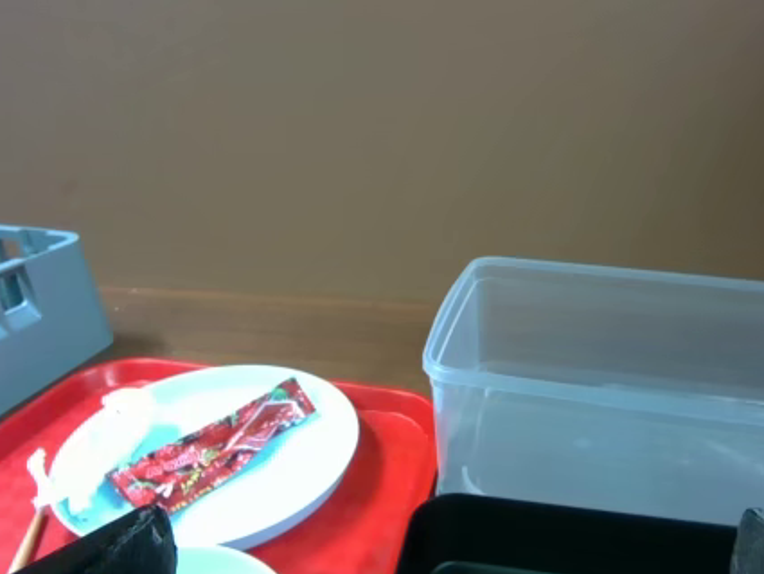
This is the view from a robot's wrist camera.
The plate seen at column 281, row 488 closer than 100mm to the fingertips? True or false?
False
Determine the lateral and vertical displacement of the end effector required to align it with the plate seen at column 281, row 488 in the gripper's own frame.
108mm to the left, 172mm down
